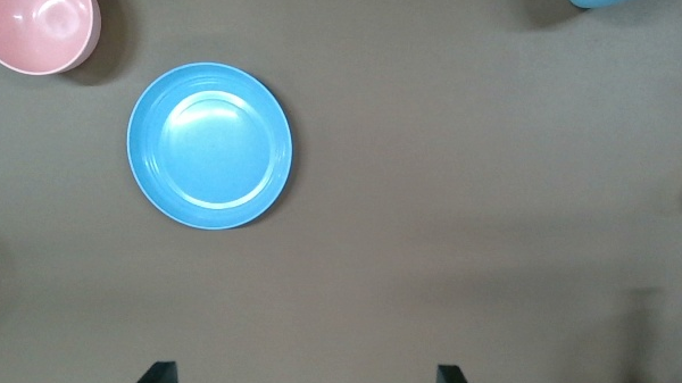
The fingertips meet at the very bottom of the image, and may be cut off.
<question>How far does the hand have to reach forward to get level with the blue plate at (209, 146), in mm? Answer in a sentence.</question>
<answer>The forward distance from the fingertips along the approach axis to the blue plate at (209, 146) is 395 millimeters.</answer>
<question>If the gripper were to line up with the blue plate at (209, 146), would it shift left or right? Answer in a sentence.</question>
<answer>In this image, the blue plate at (209, 146) sits on the gripper's left.</answer>
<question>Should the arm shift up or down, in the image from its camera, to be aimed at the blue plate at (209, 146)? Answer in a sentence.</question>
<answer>In my own camera frame, to point at the blue plate at (209, 146) I have to go up.</answer>
